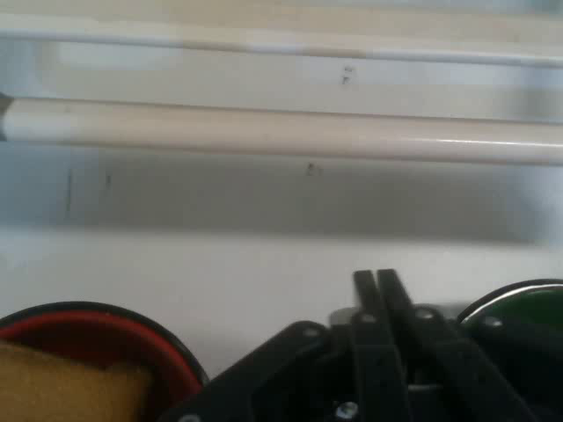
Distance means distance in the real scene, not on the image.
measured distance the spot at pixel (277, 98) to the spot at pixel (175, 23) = 15.0 cm.
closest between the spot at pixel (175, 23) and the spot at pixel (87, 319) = The spot at pixel (175, 23).
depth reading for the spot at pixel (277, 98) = 34.4 cm.
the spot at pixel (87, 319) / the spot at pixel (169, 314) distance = 6.5 cm.
